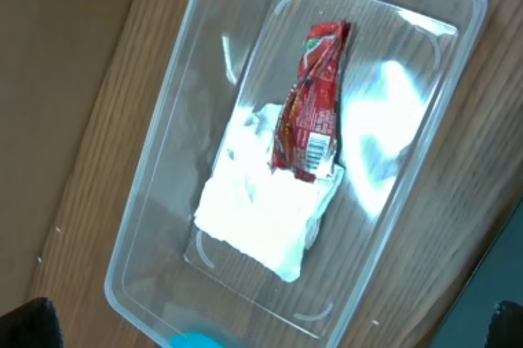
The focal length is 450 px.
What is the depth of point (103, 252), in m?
0.496
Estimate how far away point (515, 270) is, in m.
0.336
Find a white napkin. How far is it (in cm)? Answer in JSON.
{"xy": [262, 208], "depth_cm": 38.9}
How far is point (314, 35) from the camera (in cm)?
37.1
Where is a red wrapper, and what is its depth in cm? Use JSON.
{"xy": [304, 150], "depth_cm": 35.6}
